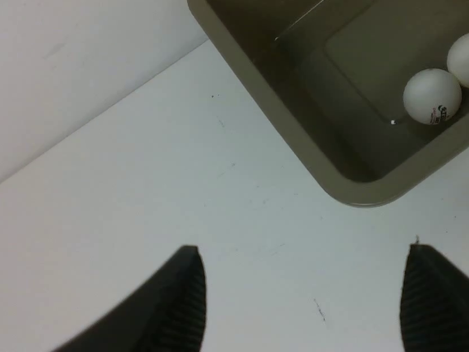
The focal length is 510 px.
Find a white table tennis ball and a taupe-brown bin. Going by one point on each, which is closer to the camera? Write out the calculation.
White table tennis ball: at (431, 94), depth ≈ 35.5 cm
Taupe-brown bin: at (328, 17), depth ≈ 42.9 cm
Comparison: 35.5 < 42.9
Closer to the camera: white table tennis ball
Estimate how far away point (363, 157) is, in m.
0.384
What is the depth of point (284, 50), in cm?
43.1
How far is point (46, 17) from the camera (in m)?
0.356
